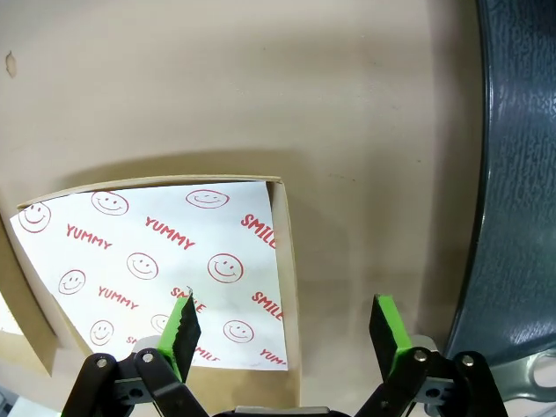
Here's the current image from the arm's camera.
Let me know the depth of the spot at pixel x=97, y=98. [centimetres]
12.8
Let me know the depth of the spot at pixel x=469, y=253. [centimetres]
14.0
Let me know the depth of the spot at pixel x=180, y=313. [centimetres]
11.7
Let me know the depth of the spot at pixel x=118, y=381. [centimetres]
8.2
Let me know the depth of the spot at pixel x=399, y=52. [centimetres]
11.2
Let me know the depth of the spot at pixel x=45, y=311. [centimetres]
19.0
